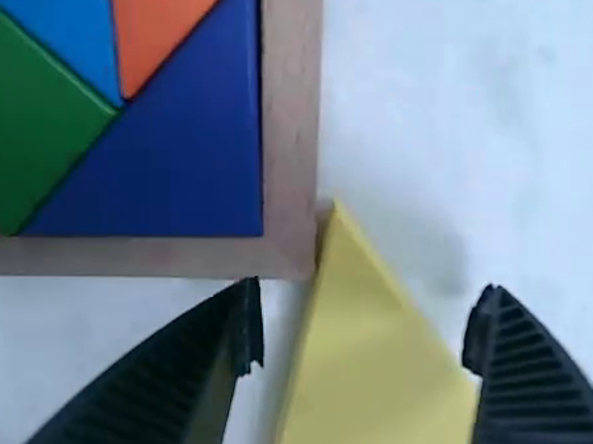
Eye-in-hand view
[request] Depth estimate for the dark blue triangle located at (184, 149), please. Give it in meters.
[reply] 0.106m
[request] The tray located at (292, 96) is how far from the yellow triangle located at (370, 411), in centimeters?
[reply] 7.9cm
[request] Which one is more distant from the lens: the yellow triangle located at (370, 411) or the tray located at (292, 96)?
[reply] the yellow triangle
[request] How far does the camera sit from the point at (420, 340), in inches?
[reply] 5.2in
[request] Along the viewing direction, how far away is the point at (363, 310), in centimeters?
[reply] 12.9cm
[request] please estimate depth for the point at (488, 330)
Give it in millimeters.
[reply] 108mm
